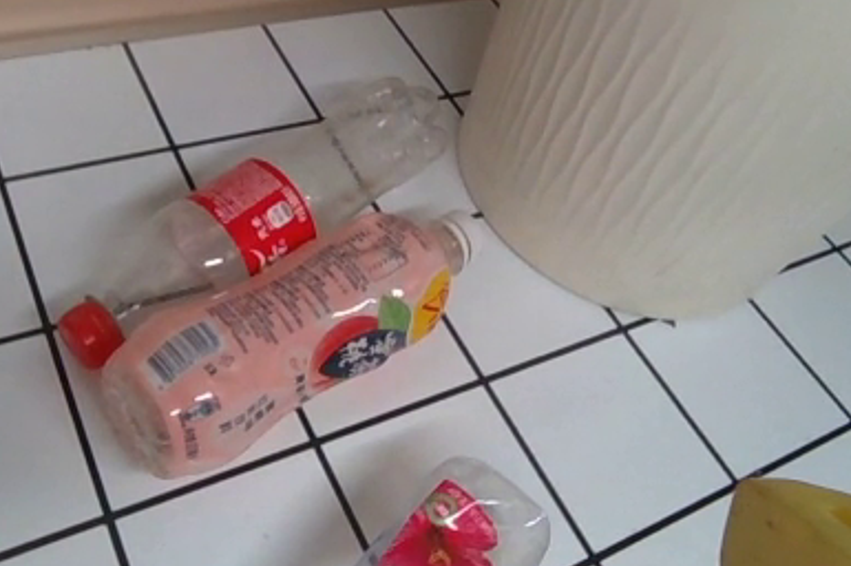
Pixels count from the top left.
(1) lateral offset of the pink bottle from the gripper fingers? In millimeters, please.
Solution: About 51 millimetres left.
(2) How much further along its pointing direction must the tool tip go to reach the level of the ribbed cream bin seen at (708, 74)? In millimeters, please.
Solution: About 296 millimetres, forward only.
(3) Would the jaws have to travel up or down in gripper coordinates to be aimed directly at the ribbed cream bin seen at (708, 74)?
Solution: Go down.
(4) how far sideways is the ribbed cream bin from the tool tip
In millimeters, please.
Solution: 158 millimetres right, more or less.
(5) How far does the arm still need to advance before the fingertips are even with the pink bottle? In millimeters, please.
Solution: Looks like 225 millimetres.
